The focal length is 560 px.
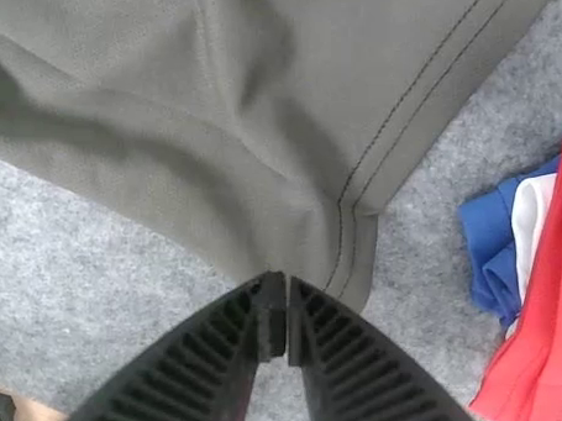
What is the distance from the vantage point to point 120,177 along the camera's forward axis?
0.218 metres

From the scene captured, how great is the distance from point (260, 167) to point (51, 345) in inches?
4.80

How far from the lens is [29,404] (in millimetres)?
267

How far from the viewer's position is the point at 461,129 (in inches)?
7.99

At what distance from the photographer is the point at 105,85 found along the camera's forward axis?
20.5 centimetres

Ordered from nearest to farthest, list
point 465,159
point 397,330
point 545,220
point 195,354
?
point 195,354 → point 545,220 → point 465,159 → point 397,330

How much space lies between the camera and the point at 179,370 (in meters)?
0.098

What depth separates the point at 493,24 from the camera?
18.7cm

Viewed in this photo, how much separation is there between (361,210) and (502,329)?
85 mm

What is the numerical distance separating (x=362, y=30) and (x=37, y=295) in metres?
0.169

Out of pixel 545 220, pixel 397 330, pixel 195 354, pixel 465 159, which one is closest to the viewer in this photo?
pixel 195 354

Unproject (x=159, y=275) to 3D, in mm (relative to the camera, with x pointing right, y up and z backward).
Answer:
(-50, -27, -234)

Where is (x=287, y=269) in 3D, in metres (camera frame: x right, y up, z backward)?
(0.003, -0.024, -0.225)

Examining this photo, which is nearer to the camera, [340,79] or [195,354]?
[195,354]

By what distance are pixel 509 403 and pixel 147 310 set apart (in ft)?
0.493

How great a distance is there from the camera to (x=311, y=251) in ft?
0.722

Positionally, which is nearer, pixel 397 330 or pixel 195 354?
pixel 195 354

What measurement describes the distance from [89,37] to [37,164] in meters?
0.053

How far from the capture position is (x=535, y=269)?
0.597ft

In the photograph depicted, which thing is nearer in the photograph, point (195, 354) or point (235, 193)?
point (195, 354)

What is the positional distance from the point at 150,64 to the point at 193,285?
9.1 cm

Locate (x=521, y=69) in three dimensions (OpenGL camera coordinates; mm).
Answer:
(86, 50, -193)

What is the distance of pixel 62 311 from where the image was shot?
0.243m
